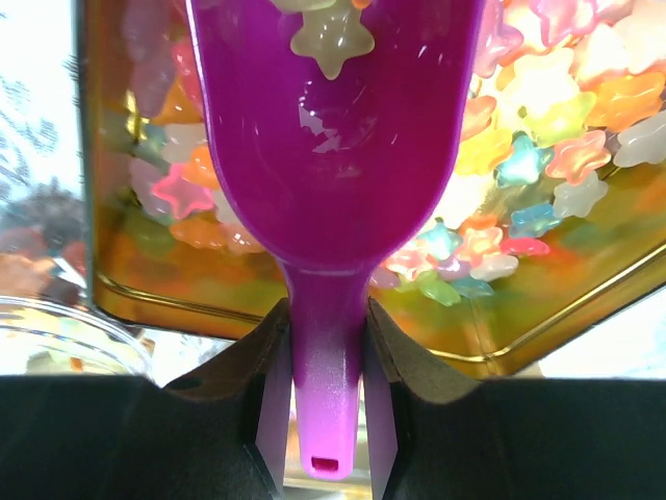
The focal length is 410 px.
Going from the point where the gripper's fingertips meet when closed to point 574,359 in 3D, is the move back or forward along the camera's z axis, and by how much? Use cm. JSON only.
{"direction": "forward", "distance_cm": 14.1}

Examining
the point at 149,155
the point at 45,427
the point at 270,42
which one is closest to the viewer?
the point at 45,427

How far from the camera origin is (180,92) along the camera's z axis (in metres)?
0.122

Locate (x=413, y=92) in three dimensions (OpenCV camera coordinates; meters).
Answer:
(0.018, -0.036, 0.091)

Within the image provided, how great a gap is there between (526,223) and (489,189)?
1.05 inches

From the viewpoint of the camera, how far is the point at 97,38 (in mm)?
111

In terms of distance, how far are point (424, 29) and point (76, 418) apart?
0.088 m

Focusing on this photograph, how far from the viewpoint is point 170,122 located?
0.130 metres

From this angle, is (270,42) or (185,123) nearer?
(270,42)

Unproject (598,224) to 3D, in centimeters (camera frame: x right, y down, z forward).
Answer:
(10.4, -1.2, 15.9)

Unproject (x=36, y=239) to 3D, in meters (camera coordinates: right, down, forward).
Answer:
(-0.114, -0.006, 0.155)

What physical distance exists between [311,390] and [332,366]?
11 millimetres

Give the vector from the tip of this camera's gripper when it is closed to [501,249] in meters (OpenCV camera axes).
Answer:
(0.075, -0.021, 0.030)

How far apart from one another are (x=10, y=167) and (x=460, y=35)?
0.164 m

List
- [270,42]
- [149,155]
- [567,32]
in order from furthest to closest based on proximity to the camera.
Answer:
[149,155] > [567,32] > [270,42]

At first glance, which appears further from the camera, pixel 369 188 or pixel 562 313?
pixel 562 313

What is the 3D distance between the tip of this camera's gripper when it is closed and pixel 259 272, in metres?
0.034

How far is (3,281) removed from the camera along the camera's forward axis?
15.0cm

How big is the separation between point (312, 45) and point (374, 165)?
0.098 feet

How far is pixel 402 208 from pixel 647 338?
26.6 centimetres

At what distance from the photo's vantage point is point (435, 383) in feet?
0.243

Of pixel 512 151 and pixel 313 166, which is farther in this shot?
pixel 512 151

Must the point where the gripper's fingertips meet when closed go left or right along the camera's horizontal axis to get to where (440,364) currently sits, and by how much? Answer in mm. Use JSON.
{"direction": "right", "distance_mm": 24}

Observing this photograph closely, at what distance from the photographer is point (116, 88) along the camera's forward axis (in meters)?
0.121

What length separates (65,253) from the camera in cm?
15.1

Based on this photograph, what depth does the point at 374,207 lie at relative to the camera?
100mm

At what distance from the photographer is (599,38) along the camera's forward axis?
0.388 ft
